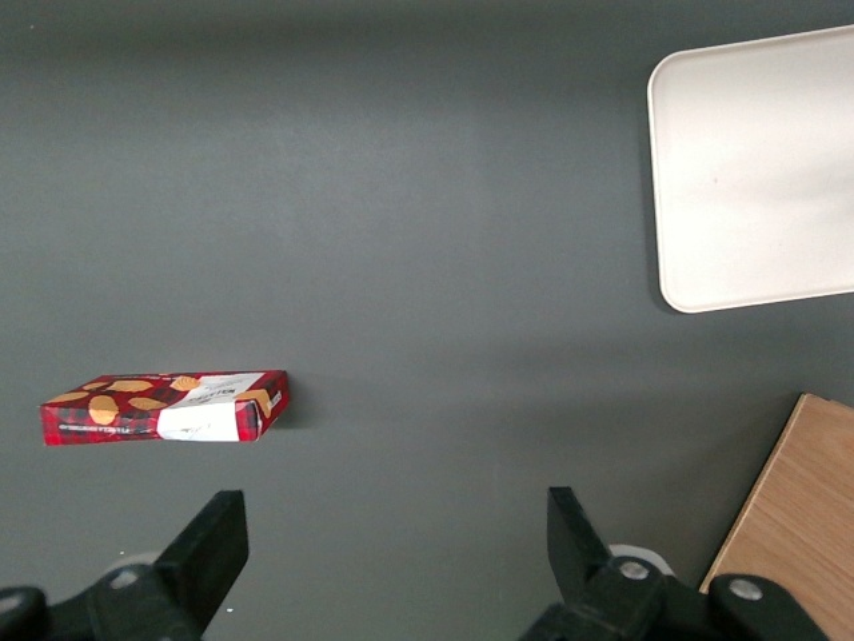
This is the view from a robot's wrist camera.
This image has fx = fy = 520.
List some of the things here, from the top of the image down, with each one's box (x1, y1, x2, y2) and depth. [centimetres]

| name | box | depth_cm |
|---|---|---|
| white tray | [647, 25, 854, 312] | 53.4 |
| red cookie box | [40, 370, 290, 446] | 46.6 |
| brown wooden board | [702, 394, 854, 640] | 52.0 |

